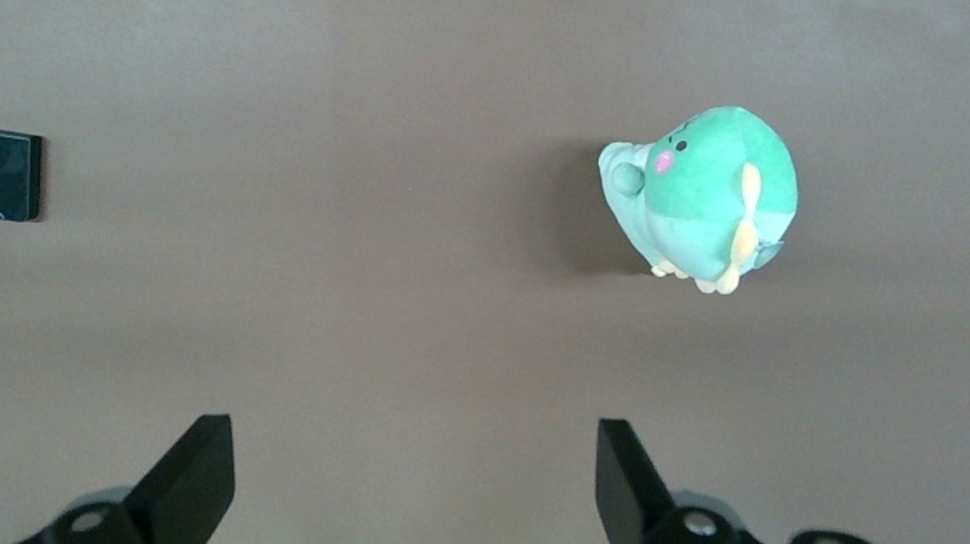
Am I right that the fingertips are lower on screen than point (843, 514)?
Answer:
No.
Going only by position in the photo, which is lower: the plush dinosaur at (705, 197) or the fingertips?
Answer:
The fingertips.
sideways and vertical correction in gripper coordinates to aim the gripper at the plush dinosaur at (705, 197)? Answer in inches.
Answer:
Right by 7.0 in; up by 1.5 in.
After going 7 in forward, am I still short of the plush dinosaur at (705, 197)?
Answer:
Yes.
